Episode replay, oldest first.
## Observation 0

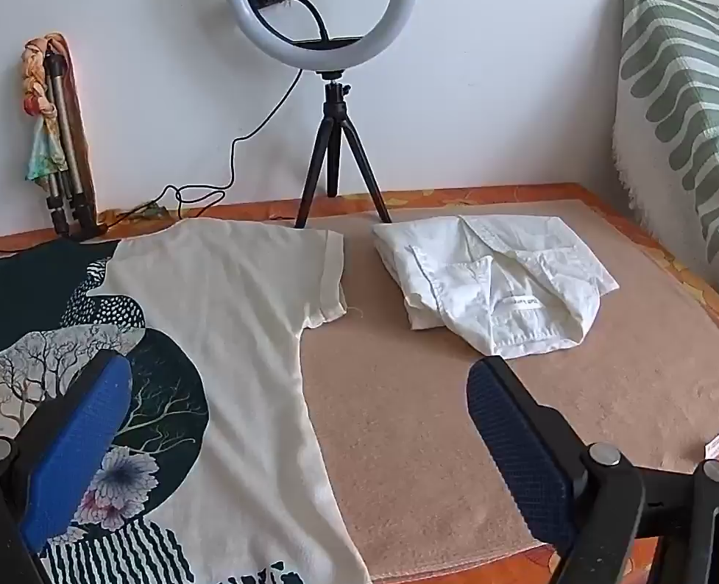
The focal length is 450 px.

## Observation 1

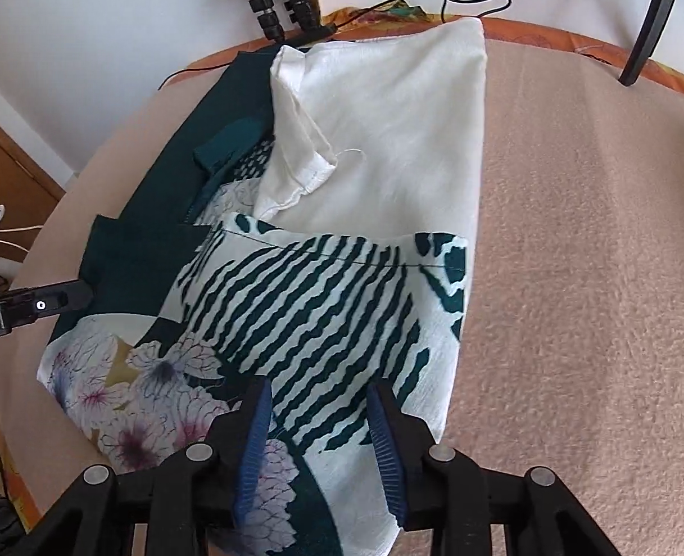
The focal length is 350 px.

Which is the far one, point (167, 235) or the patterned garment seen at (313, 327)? point (167, 235)
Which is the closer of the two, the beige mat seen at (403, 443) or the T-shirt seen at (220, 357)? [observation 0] the beige mat
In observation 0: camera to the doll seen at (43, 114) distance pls 49.6cm
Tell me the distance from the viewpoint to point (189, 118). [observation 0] 61.6cm
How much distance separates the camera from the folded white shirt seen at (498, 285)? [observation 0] 43.9cm
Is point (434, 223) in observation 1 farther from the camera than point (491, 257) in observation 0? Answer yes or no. no
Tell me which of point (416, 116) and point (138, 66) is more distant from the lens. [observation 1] point (138, 66)
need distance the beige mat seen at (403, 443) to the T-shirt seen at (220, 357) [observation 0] 18.4cm
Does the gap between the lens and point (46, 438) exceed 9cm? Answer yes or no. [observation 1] yes
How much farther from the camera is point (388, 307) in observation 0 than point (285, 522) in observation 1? 37.5cm
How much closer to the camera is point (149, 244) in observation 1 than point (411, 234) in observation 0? 30.6cm
